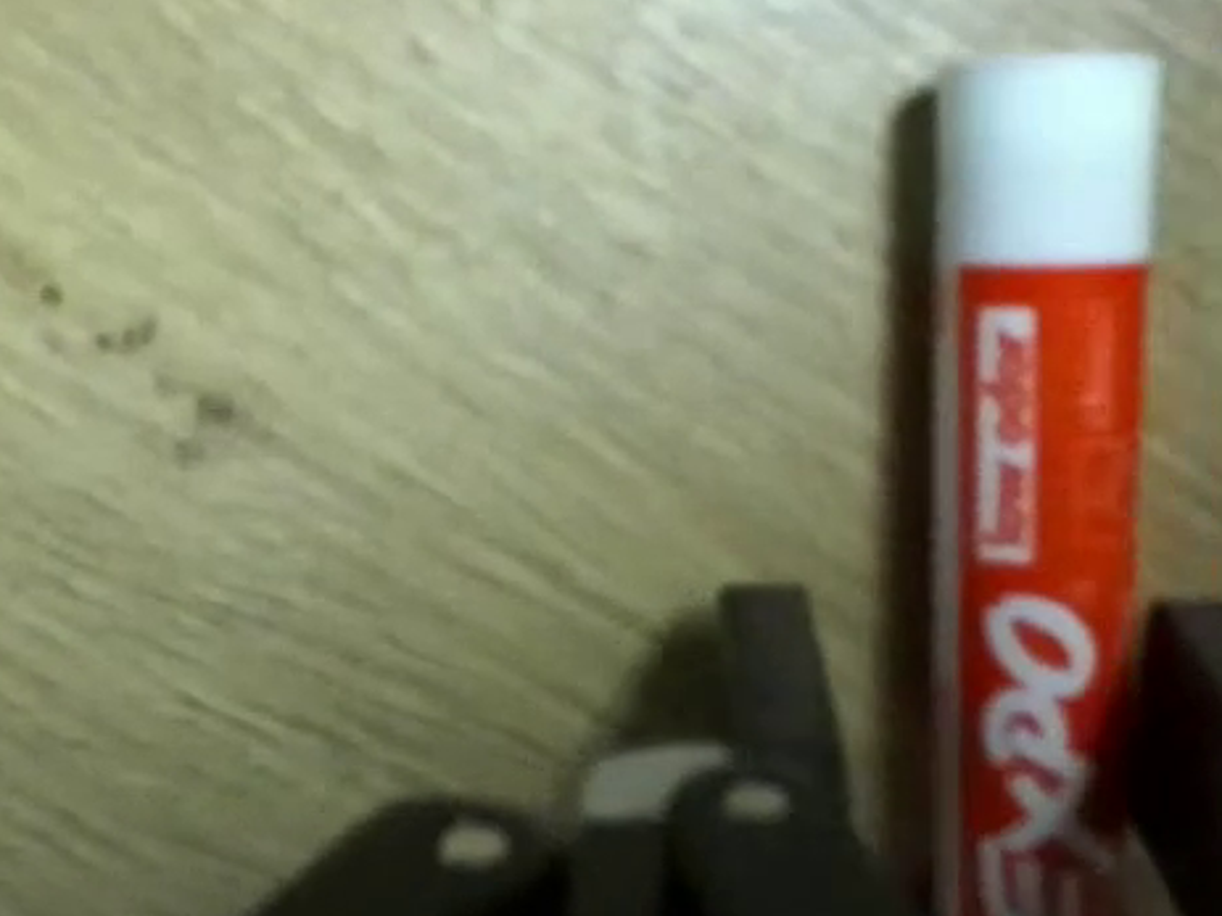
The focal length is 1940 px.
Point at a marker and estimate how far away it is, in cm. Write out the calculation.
Position in the image: (1043, 516)
Edges: (934, 588), (1135, 590)
Span in the image = sqrt((1135 - 934)**2 + (590 - 588)**2) = 201 px
Real span ~ 1.8 cm
Distance from the camera = focal length * real span / span in the image = 1940 * 1.8 / 201 = 17.4 cm
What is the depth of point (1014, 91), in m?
0.165
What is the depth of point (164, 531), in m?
0.184
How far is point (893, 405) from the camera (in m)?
0.184
